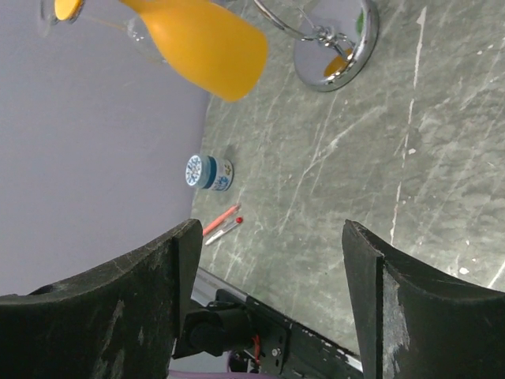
[INFO] width (the blue-white jar at column 210, row 171) (mm): 59
[INFO] the blue-white jar at column 210, row 171 real-world length (mm): 89
[INFO] the blue-white jar at column 210, row 171 distance to camera (mm): 634
